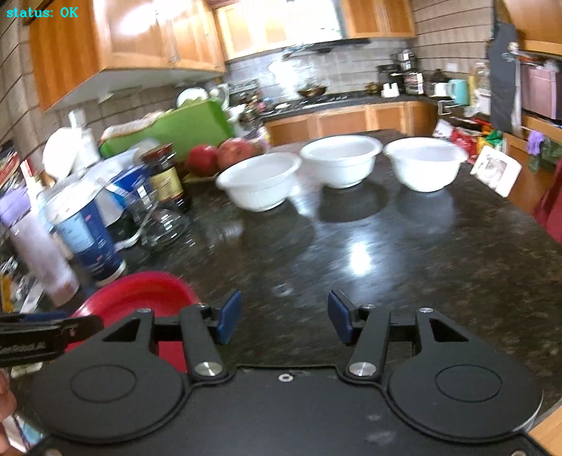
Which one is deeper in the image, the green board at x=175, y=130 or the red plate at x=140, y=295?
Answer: green board
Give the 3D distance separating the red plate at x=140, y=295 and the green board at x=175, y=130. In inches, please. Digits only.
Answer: 19.8
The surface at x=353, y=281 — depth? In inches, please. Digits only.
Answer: 8.9
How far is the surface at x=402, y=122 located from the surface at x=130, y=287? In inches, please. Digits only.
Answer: 103.8
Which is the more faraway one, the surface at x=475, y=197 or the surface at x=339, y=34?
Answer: surface at x=339, y=34
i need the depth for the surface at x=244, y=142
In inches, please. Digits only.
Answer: 19.5
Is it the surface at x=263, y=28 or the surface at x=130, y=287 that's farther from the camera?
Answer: surface at x=263, y=28
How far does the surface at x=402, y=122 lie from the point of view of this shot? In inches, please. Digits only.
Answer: 88.6
